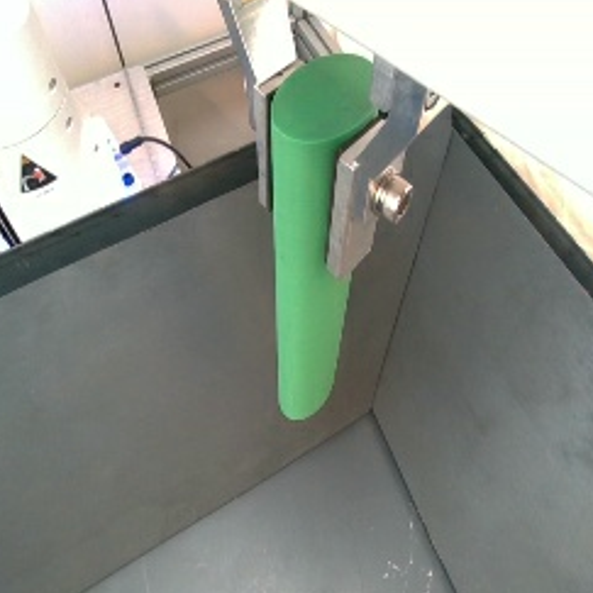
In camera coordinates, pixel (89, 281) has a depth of 30 cm.
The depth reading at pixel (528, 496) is 31 cm.
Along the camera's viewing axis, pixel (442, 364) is 36 cm out.
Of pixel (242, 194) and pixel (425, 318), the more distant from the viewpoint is pixel (425, 318).
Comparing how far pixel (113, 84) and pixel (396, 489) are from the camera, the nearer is pixel (396, 489).
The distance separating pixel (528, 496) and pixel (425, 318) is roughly 14 cm.
